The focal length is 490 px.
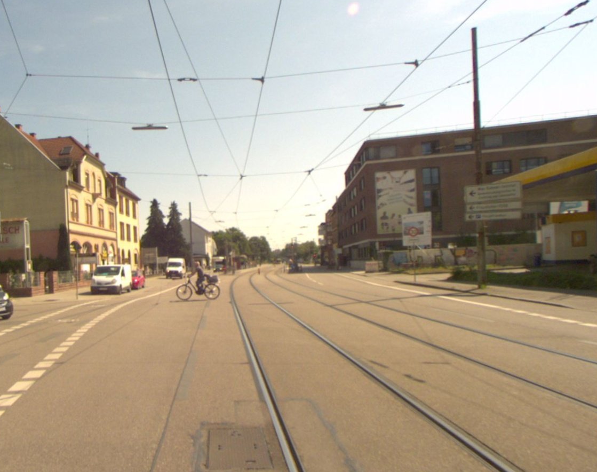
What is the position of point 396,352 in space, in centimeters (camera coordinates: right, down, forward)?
(158, 206, 905)

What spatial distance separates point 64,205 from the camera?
130 ft

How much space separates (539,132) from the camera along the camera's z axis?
7040cm

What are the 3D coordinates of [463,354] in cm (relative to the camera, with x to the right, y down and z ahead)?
(259, 201, 893)

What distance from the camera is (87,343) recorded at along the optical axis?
9.73 metres

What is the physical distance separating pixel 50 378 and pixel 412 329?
8.32 metres

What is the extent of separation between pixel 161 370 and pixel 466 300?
48.6ft

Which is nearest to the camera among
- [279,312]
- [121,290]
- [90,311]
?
[279,312]

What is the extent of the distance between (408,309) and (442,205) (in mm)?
56443

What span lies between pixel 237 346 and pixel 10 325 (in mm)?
7909

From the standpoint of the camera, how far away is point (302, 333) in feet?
37.3

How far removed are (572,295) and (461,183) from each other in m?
52.3

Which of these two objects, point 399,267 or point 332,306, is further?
point 399,267

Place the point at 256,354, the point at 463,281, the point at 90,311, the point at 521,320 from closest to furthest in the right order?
1. the point at 256,354
2. the point at 521,320
3. the point at 90,311
4. the point at 463,281

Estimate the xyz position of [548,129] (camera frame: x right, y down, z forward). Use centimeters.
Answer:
(2880, -1261, 7014)

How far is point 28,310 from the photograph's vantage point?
58.8 ft

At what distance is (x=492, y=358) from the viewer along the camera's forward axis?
8.71 meters

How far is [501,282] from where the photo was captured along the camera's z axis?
26.4 meters

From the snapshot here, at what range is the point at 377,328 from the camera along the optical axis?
1236cm

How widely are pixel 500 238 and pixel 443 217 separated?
6.97 metres

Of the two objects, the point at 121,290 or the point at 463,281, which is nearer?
the point at 121,290

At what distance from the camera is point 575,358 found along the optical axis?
8.68 m

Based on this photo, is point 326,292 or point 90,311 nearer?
point 90,311
